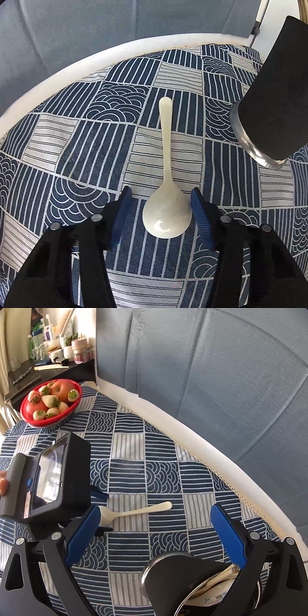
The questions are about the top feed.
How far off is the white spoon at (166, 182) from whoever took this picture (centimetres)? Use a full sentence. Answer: The distance between the lens and the white spoon at (166, 182) is 13.0 centimetres.
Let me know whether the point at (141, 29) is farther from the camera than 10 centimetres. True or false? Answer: True.
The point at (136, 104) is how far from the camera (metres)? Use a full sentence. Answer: Measured from the camera, the point at (136, 104) is 0.175 metres away.
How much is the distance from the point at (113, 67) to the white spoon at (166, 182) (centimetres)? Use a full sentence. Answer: In the real scene, the point at (113, 67) and the white spoon at (166, 182) are separated by 20.4 centimetres, point to point.
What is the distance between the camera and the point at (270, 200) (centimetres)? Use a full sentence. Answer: The estimated depth of the point at (270, 200) from the camera is 12.5 centimetres.
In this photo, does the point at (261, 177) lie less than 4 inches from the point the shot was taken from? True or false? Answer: False.
